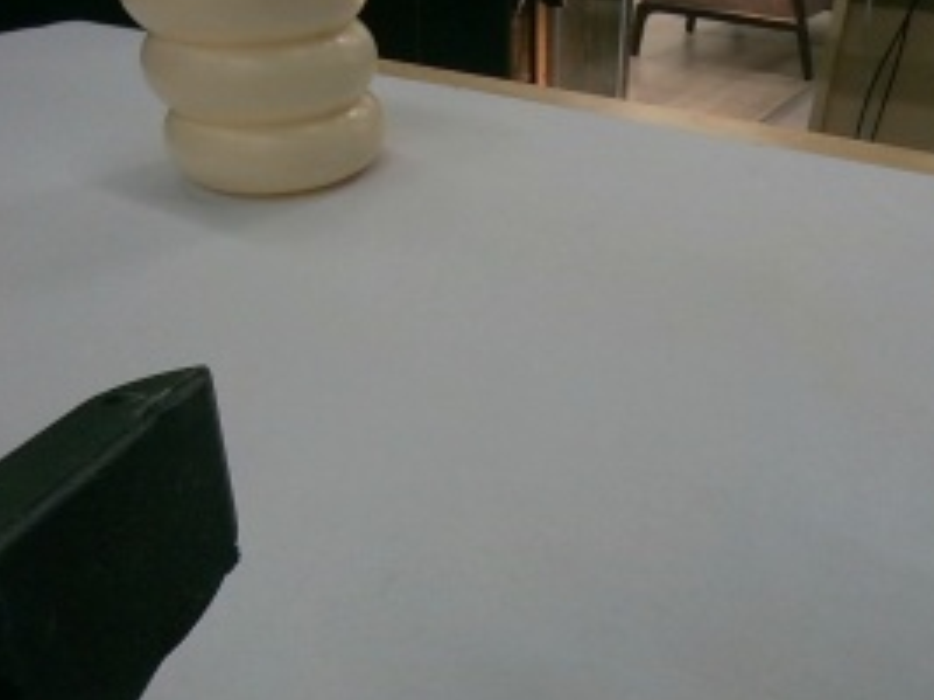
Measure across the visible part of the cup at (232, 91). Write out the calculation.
Real size ≈ 9.3 cm
Opposite edges: (155, 91), (372, 91)
Size in the image = 372 − 155 = 217 px
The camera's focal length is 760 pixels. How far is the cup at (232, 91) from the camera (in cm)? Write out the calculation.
Distance from the camera = focal length × real size ÷ size in the image = 760 × 9.3 ÷ 217 = 32.6 cm
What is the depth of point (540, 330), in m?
0.26
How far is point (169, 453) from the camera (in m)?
0.08
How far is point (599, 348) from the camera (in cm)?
25.0
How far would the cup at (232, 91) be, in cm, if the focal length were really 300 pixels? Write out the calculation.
Distance from the camera = focal length × real size ÷ size in the image = 300 × 9.3 ÷ 217 = 12.9 cm
